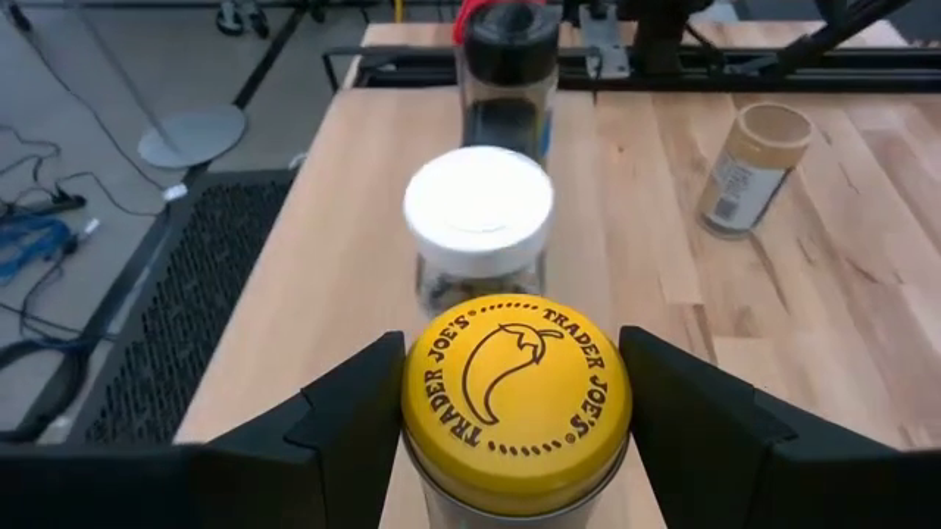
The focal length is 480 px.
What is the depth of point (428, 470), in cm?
9.4
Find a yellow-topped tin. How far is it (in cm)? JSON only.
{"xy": [518, 388], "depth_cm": 9.7}
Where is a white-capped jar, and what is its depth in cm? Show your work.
Location: (478, 193)
Edge pixels: (415, 236), (550, 215)
Size in the image = √((550 − 415)² + (236 − 215)²) = 137 px
Real size ≈ 4.0 cm
Distance from the camera = focal length × real size / size in the image = 480 × 4.0 / 137 = 14.0 cm
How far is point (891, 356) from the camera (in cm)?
38.1
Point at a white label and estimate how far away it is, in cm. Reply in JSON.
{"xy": [746, 182], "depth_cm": 40.6}
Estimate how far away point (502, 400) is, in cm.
9.5
